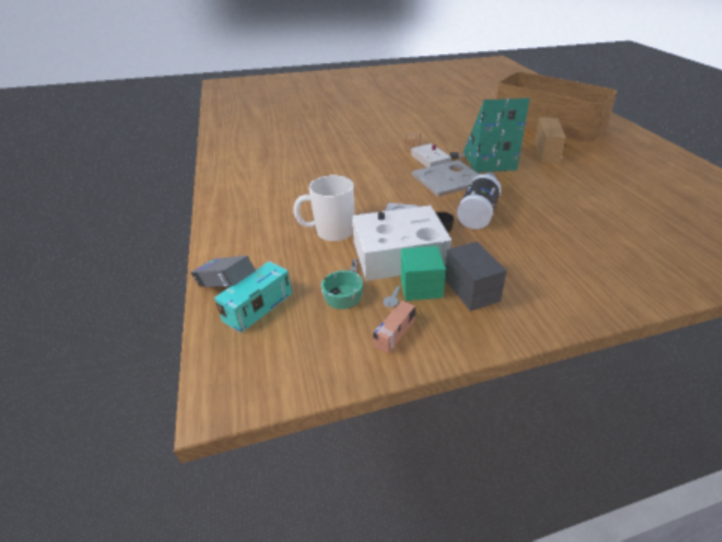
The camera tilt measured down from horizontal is 39 degrees.
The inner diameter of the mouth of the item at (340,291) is 6 centimetres.
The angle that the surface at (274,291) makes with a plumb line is 1 degree.
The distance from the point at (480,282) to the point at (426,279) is 8 centimetres.
